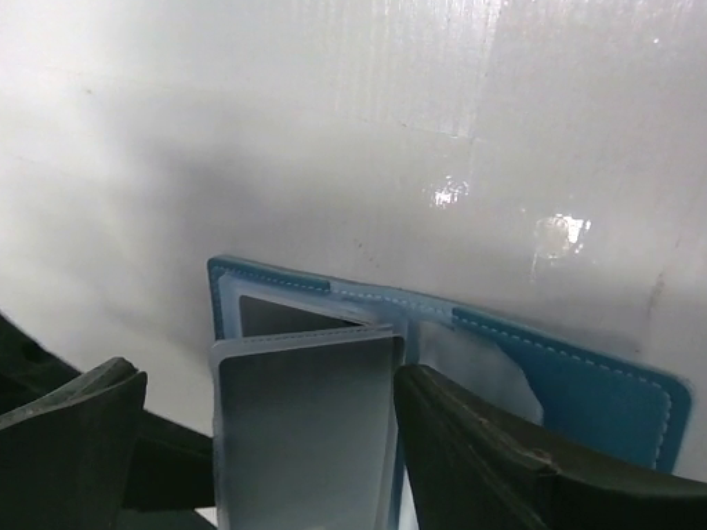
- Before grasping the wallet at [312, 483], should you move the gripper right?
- Yes.
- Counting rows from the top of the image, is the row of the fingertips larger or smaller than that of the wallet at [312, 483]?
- Smaller.
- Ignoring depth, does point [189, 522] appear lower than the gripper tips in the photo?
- Yes.
